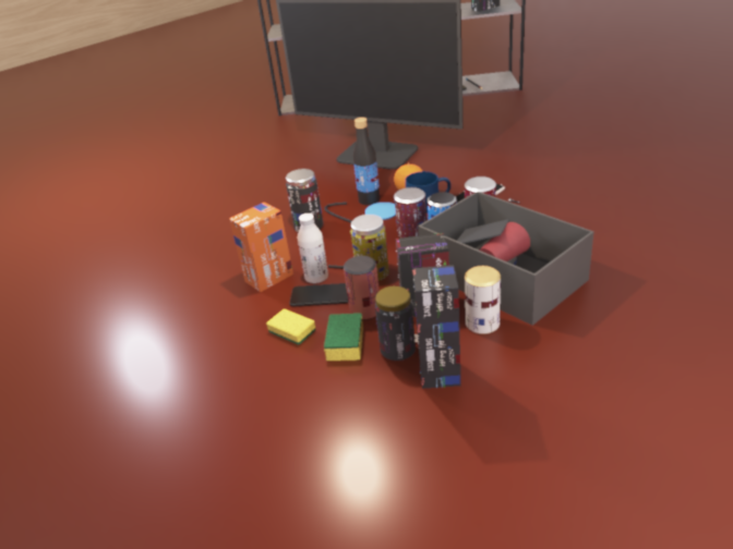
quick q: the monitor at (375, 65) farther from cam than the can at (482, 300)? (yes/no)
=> Yes
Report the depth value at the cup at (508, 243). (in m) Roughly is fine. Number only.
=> 1.4
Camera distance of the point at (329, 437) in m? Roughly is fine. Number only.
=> 1.1
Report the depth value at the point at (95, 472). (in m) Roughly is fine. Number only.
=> 1.1
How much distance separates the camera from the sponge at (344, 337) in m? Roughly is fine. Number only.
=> 1.3
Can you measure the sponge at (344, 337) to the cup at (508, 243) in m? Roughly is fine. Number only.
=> 0.4
